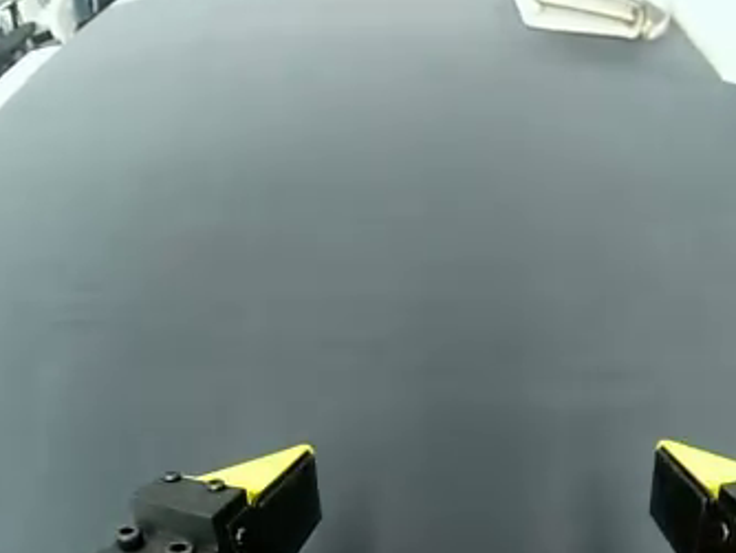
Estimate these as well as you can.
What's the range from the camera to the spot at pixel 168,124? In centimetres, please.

37.5 centimetres

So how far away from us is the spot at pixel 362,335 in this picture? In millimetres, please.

231 millimetres

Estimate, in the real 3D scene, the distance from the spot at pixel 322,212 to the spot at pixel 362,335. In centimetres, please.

9.1 centimetres

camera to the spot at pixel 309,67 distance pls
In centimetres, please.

40.6 centimetres

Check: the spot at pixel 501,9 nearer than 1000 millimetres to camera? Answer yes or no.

yes

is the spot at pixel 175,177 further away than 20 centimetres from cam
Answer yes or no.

yes

